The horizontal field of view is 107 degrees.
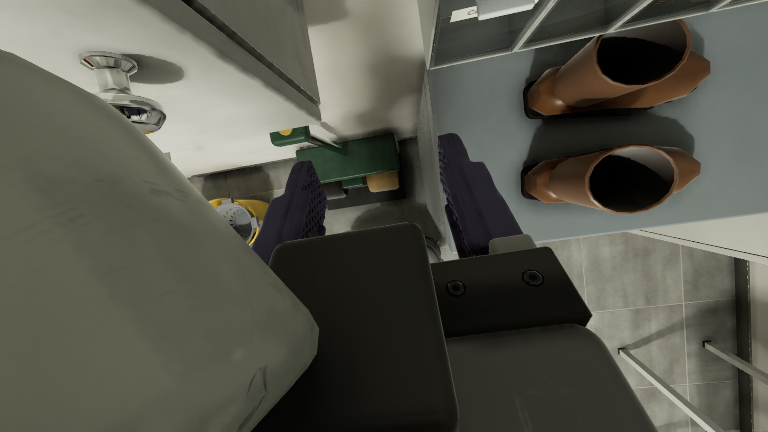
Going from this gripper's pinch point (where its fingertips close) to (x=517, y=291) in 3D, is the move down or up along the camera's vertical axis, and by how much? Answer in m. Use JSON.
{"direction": "down", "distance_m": 0.042}

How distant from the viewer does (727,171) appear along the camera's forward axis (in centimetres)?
49.9

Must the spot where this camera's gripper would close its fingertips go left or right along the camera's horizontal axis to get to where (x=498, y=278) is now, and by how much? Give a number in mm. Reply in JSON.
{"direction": "right", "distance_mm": 30}

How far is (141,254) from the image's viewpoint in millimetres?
19

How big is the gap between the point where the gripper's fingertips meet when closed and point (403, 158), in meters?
1.409

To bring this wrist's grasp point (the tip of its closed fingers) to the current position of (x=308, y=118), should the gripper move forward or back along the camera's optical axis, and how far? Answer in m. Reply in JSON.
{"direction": "forward", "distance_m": 0.124}

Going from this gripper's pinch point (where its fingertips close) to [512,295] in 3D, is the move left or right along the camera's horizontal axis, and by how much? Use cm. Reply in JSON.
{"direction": "right", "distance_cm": 3.2}

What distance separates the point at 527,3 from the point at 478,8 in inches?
1.34

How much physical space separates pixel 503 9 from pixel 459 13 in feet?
0.121

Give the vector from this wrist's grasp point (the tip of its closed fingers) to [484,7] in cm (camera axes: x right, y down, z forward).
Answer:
(7.7, -12.7, 5.3)

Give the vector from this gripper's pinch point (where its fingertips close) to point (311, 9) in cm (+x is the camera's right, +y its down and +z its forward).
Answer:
(-8.6, -22.9, 19.6)

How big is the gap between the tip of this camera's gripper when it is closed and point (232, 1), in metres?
0.125

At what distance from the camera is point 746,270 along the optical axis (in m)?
1.384

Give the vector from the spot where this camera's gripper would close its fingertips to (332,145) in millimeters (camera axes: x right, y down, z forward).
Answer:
(-173, -216, 822)

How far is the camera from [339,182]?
131.6 cm

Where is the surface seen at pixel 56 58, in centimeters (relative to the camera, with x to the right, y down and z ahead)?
(-14.2, -6.8, 12.4)

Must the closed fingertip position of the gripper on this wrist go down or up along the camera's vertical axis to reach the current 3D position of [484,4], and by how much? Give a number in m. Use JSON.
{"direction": "up", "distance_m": 0.129}

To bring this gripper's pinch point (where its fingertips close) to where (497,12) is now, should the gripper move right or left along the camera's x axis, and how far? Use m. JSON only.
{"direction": "right", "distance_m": 0.086}

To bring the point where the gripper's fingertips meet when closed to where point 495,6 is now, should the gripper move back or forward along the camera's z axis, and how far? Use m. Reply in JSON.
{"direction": "forward", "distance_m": 0.052}
